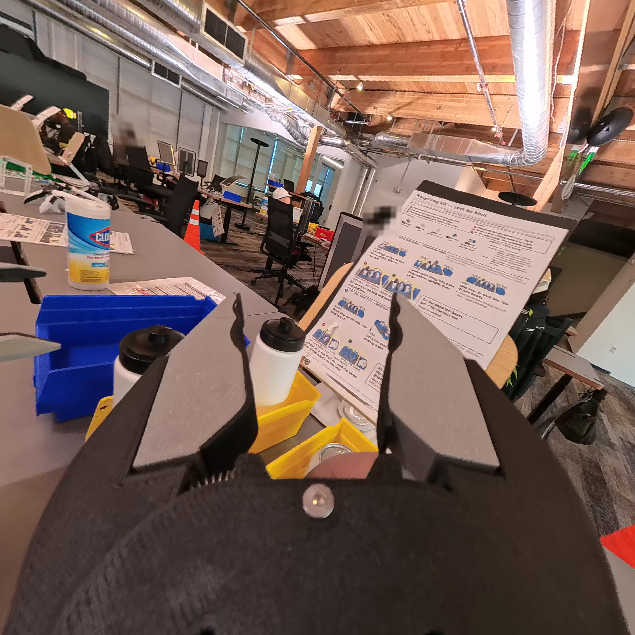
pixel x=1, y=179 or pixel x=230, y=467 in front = pixel x=230, y=467
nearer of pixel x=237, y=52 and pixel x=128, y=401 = pixel x=128, y=401
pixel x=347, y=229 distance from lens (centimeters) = 95.3
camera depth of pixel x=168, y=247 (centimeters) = 119.0
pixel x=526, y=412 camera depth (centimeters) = 251.6
